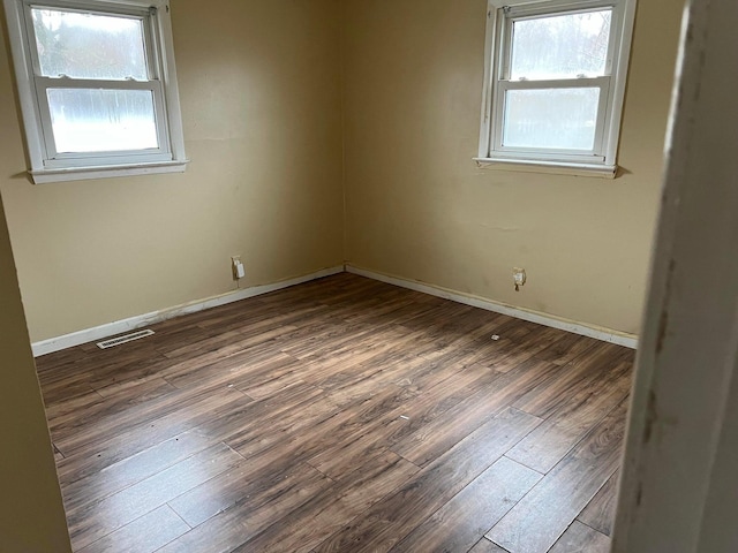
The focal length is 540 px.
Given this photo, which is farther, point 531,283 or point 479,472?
point 531,283

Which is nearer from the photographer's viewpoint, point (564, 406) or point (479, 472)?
point (479, 472)

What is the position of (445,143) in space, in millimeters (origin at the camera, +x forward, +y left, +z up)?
(3777, -535, 930)

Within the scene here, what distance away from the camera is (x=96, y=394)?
2707 millimetres

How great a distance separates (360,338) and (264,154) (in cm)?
158

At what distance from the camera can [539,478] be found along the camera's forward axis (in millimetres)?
2076

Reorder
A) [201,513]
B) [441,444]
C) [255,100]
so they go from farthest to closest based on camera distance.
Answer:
[255,100] > [441,444] > [201,513]

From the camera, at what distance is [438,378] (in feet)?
9.36

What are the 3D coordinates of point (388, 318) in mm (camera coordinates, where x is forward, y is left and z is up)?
(3697, -130, -288)

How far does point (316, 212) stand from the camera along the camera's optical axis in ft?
14.5

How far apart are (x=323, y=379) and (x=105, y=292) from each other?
1.56 metres

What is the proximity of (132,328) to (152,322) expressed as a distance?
144 mm

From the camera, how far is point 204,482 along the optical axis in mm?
2059

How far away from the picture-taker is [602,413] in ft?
8.26

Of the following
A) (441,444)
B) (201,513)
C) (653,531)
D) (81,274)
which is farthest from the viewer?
(81,274)

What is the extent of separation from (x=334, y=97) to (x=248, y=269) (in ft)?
5.02

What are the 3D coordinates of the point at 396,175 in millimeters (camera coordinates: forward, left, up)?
(4141, -207, 772)

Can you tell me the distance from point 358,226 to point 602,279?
203 centimetres

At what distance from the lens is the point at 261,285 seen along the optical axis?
418 centimetres

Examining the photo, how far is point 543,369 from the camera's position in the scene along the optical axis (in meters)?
2.96

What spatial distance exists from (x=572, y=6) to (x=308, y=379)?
2.52 meters

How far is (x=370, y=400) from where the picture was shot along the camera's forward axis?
2.64 metres
